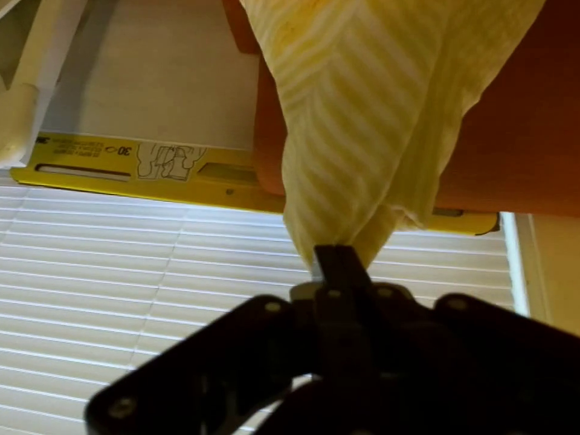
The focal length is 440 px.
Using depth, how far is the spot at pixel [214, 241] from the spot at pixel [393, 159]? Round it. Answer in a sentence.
The estimated distance from the spot at pixel [393, 159] to the spot at pixel [214, 241] is 45 centimetres.
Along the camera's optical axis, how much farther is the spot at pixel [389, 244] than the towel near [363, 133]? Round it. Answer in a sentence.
The depth of the spot at pixel [389, 244] exceeds that of the towel near [363, 133] by 40 centimetres.
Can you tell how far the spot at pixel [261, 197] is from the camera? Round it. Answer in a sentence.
From where the picture was taken, the spot at pixel [261, 197] is about 57 centimetres away.
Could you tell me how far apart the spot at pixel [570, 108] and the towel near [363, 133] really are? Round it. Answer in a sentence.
A string stretched from the spot at pixel [570, 108] to the towel near [363, 133] would measure 36 centimetres.
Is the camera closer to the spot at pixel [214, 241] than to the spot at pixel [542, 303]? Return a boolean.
False
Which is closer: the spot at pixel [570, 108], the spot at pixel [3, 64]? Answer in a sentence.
Between the spot at pixel [570, 108] and the spot at pixel [3, 64], the one closer to the camera is the spot at pixel [570, 108].
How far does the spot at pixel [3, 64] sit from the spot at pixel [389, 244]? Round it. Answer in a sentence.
The direct distance between the spot at pixel [389, 244] and the spot at pixel [3, 64] works out to 57 centimetres.
